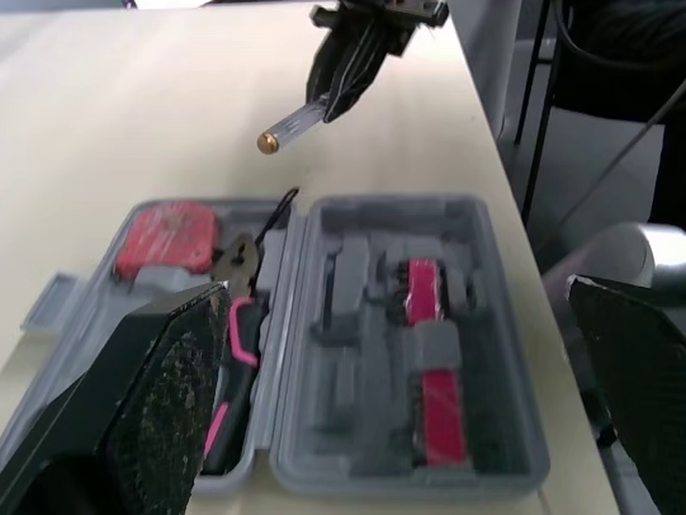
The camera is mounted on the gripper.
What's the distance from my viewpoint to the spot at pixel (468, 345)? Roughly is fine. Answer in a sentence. Measured from the camera, the spot at pixel (468, 345) is 25cm away.
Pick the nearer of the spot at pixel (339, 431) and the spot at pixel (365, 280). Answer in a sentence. Between the spot at pixel (365, 280) and the spot at pixel (339, 431), the nearer to the camera turns out to be the spot at pixel (339, 431).
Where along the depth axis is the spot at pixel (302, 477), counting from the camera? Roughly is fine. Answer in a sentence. Relative to the camera, the spot at pixel (302, 477) sits at a depth of 22cm.
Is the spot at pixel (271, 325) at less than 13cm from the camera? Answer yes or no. No.
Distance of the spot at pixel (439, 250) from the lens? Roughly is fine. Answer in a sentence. In this image, the depth of the spot at pixel (439, 250) is roughly 30cm.
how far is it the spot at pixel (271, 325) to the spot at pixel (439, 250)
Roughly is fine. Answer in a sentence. distance from the spot at pixel (271, 325) to the spot at pixel (439, 250) is roughly 11cm
